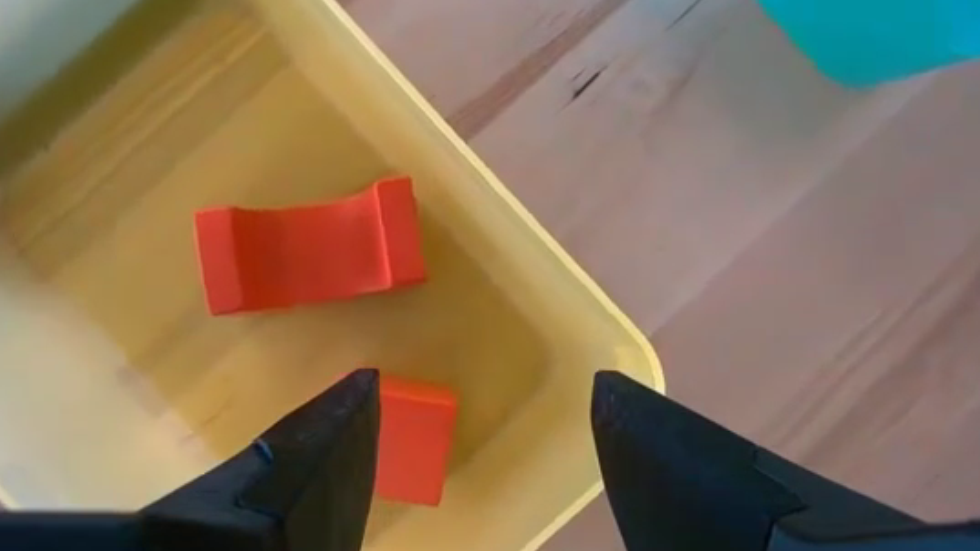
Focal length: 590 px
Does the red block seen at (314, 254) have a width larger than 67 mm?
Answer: No
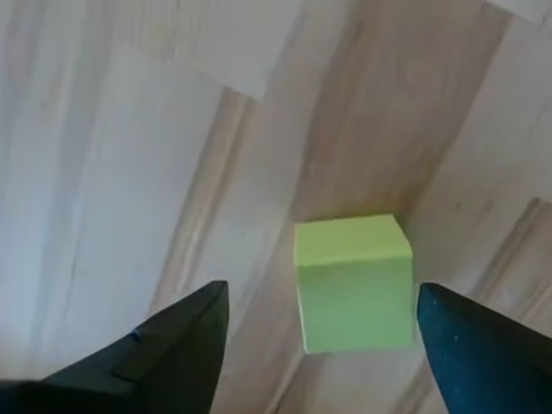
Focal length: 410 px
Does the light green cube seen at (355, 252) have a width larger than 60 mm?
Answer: No
